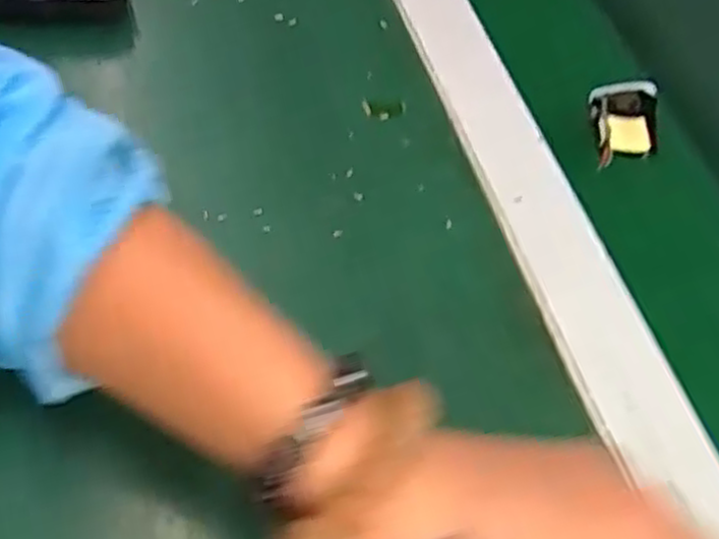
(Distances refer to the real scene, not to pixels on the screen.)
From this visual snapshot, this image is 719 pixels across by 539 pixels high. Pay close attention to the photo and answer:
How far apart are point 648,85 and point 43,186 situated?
1.257 feet

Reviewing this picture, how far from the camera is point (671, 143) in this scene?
48.9 cm

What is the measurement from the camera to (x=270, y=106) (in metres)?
0.445

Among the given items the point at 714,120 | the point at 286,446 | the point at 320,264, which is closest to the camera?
the point at 286,446

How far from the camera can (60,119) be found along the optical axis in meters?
0.247

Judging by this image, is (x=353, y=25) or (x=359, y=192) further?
(x=353, y=25)

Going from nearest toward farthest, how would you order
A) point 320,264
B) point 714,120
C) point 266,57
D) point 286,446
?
point 286,446
point 320,264
point 266,57
point 714,120

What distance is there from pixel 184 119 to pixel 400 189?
0.134 m

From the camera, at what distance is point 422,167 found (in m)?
0.441

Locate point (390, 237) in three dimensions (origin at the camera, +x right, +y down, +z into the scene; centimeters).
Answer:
(1.5, -1.8, 41.7)

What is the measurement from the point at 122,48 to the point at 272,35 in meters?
0.098

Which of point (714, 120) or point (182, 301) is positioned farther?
point (714, 120)

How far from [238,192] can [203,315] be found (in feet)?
0.567

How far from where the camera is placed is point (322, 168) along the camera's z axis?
429 mm

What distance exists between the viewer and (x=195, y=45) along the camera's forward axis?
45.9 cm

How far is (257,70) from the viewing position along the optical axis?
1.504 ft

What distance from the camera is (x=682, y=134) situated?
494 millimetres

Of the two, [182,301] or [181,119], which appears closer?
[182,301]

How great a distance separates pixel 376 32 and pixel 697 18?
22.8cm

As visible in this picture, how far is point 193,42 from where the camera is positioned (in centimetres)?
46.1

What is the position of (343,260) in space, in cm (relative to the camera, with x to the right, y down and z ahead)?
(-1.0, -0.5, 40.6)

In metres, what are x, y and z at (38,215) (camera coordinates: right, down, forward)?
(-0.107, -0.018, 0.230)

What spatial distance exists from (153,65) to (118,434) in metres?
0.232
